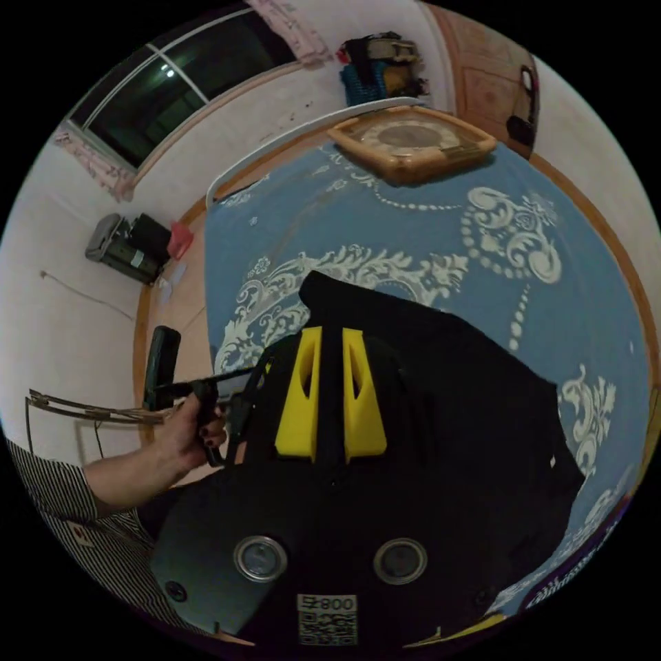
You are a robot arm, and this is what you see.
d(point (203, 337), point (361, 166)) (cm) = 151.2
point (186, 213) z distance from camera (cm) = 193.7
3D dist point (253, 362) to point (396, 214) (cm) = 40.4
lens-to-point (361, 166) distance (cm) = 40.2
